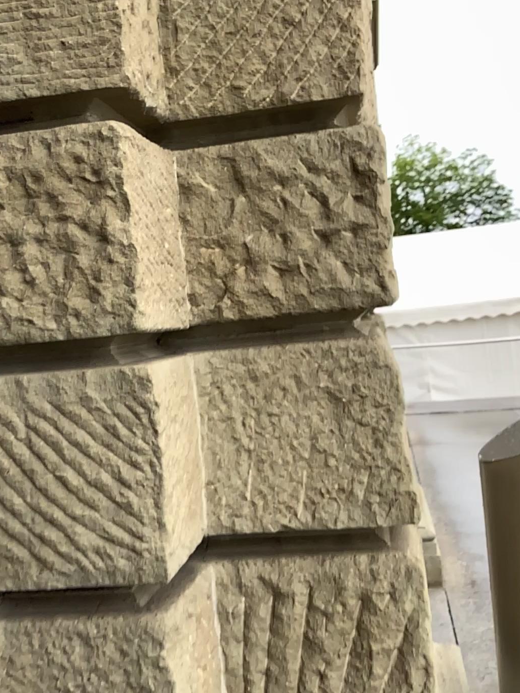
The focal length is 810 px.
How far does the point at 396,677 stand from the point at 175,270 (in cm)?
108

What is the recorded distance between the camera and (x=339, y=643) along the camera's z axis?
1962 mm

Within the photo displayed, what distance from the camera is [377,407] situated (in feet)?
6.36

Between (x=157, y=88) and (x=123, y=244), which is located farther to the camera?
(x=157, y=88)

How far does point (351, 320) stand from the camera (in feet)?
6.47

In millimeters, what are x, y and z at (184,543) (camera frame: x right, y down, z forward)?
(-171, 441, 1840)

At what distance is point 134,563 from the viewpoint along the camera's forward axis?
65.1 inches

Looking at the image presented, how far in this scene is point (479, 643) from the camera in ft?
12.2

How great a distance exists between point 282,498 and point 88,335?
643mm

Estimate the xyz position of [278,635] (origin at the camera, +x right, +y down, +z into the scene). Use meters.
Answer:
(0.04, 0.69, 1.98)

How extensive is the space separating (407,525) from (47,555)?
32.6 inches

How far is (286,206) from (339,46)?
395 millimetres

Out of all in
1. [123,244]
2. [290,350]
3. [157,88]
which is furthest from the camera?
[290,350]

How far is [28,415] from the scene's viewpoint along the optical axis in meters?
1.68

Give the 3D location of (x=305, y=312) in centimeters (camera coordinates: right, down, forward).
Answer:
(11, -8, 195)

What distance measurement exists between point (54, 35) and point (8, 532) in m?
1.04

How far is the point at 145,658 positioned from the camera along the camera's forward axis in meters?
1.67

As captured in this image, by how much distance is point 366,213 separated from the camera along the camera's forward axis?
191 centimetres

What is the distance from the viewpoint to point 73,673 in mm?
1700

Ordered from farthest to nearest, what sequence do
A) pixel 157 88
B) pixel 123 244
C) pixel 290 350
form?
pixel 290 350 > pixel 157 88 > pixel 123 244

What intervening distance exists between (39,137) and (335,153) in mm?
696
